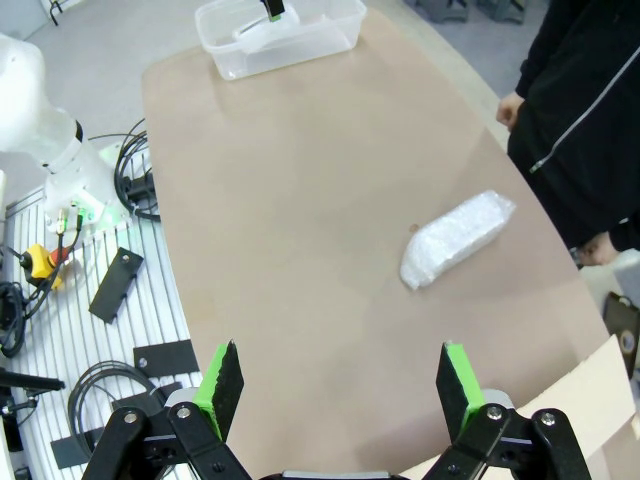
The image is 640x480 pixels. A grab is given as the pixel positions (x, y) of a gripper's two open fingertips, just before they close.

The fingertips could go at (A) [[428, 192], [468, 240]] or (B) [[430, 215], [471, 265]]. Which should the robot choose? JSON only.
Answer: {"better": "B", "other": "finger_hits_object"}

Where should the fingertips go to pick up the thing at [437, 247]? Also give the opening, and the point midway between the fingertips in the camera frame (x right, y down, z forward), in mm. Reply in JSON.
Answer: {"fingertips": [[442, 211], [480, 255]], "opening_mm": 81, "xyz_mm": [193, -21, 473]}

